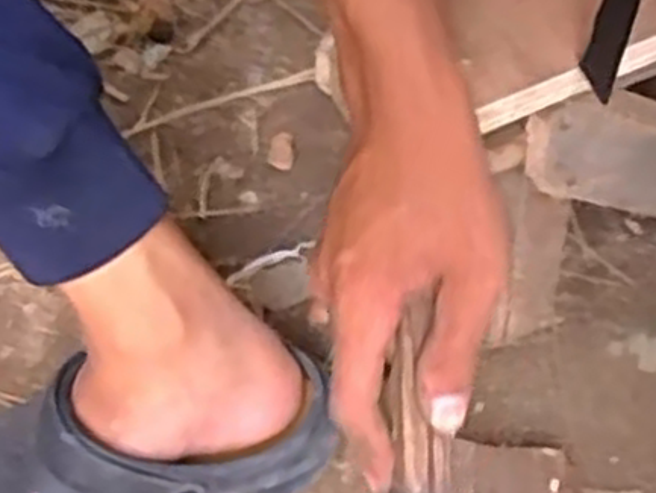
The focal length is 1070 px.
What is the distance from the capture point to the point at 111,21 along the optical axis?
35.74 inches

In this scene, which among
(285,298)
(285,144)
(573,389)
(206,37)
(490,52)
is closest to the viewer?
(490,52)

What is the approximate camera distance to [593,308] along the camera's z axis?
683mm

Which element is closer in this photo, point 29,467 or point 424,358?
point 424,358

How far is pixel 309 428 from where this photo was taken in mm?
599

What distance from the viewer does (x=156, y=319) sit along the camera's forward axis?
1.790 ft

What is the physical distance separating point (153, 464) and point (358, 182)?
226 millimetres

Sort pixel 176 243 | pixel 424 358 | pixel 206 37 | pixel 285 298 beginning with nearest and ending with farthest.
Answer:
pixel 424 358 → pixel 176 243 → pixel 285 298 → pixel 206 37

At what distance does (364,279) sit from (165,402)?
20.1cm

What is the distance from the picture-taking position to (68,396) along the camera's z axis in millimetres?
561

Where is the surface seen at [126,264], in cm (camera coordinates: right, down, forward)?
(-10.1, 0.9, 53.8)

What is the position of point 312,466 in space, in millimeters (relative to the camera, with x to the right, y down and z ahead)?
(-9, 127, 612)

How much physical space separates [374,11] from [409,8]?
1.3cm

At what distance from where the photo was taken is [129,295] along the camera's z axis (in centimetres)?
54.1

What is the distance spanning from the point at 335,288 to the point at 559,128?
0.167m

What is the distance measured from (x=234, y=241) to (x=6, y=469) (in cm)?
24.0

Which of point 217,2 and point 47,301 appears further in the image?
point 217,2

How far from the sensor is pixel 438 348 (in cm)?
40.5

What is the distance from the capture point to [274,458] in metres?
0.589

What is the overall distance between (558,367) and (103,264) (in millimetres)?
287

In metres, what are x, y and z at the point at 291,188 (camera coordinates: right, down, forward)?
(-0.026, -0.042, 0.780)

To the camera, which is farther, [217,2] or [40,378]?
[217,2]

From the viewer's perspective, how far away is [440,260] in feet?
1.301
